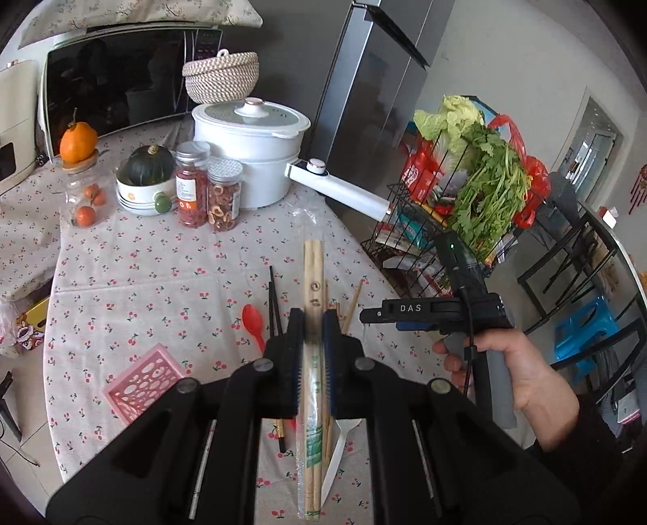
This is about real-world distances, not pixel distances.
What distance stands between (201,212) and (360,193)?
28.8 centimetres

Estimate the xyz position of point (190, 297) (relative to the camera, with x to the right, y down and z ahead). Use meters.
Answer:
(-0.175, 0.062, 0.322)

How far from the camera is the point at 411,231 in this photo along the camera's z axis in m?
0.53

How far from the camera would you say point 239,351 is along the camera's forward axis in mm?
290

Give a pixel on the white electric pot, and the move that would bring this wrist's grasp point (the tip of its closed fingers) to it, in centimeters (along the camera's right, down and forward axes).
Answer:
(251, 153), offset (-10.2, -20.3, 25.3)

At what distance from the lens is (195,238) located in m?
0.40

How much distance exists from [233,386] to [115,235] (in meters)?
0.44

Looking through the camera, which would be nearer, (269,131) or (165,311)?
(165,311)

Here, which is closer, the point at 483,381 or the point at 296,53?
the point at 483,381

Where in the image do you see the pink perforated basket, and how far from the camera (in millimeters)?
[141,380], 161 millimeters

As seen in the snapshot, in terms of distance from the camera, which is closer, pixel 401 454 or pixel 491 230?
pixel 401 454

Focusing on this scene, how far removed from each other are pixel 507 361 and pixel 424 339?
0.683 ft

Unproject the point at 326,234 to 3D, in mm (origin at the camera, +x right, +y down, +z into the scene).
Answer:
(28, -39, 497)

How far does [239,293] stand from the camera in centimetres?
35.3

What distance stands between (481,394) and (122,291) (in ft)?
1.51

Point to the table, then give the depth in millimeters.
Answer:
(141, 282), 308 millimeters

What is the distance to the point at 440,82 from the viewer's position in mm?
1954

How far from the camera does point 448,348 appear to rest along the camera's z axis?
0.21 meters

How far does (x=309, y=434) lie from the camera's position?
10.3cm

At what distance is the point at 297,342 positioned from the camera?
0.309 feet
